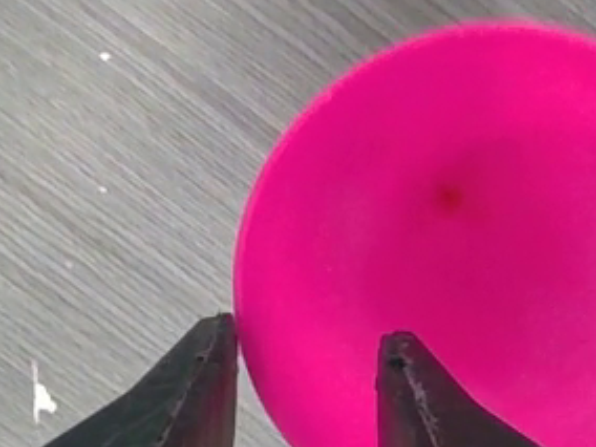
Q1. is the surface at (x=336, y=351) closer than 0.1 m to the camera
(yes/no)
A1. No

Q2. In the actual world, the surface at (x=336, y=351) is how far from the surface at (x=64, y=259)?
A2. About 0.183 m

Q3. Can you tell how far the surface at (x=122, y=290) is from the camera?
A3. About 0.325 m

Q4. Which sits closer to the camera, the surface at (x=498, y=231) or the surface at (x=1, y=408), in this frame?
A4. The surface at (x=498, y=231)

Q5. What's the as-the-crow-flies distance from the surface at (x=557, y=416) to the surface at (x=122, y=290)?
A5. About 0.195 m

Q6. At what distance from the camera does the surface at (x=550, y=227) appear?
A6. About 0.166 m

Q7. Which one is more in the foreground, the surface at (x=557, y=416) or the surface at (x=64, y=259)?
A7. The surface at (x=557, y=416)

